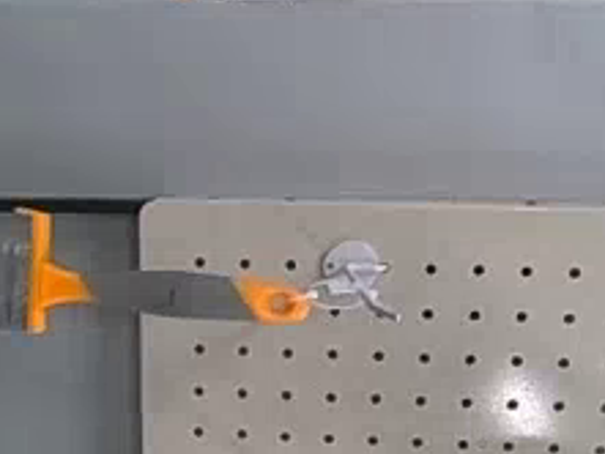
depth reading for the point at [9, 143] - 385 mm.
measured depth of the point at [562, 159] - 404 mm.
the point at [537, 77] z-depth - 398 mm.
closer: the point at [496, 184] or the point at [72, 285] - The point at [72, 285].
